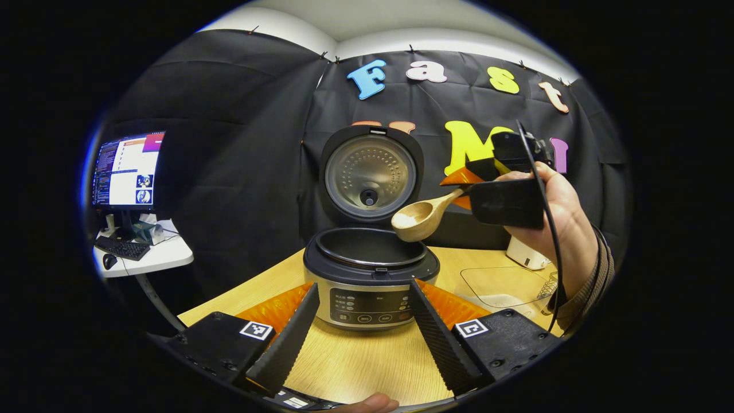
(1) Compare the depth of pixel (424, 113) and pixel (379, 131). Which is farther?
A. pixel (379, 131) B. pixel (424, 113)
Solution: B
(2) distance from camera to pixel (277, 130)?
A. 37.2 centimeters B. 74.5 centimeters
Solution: B
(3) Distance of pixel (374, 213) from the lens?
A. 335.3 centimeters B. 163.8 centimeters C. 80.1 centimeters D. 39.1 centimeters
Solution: D
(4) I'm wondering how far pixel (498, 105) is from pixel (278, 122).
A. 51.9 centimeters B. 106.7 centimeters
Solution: B
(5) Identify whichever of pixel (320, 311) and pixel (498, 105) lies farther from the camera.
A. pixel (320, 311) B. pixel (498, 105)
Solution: B
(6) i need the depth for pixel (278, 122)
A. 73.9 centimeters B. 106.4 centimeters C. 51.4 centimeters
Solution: A
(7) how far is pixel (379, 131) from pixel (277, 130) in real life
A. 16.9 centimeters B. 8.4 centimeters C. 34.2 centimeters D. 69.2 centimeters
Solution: D
